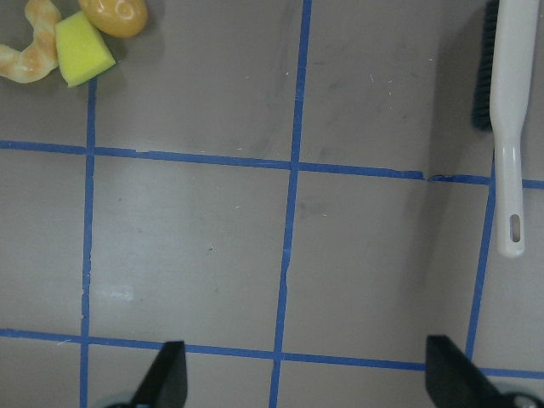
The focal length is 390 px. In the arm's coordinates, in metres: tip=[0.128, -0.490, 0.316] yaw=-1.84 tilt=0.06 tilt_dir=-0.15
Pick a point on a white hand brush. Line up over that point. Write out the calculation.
White hand brush: at (510, 110)
Going straight down, the gripper lands at: (288, 240)
Offset right in the image ≈ 0.229 m
Offset up in the image ≈ 0.137 m
Image right, in the arm's axes = (cos(yaw), sin(yaw)) = (cos(-1.84), sin(-1.84)) = (-0.266, -0.964)
Image up, in the arm's axes = (-sin(yaw), cos(yaw)) = (0.964, -0.266)
Move = offset right · image right + offset up · image up = 0.229 · (-0.266, -0.964) + 0.137 · (0.964, -0.266) = (0.071, -0.257) m
New position = tip + move = (0.128, -0.490) + (0.071, -0.257) = (0.199, -0.747) m
Distance to move = √(0.071² + (-0.257)²) = 0.267 m
Lined up before the move (within 0.02 m)? 0.267 ≥ 0.02, so no
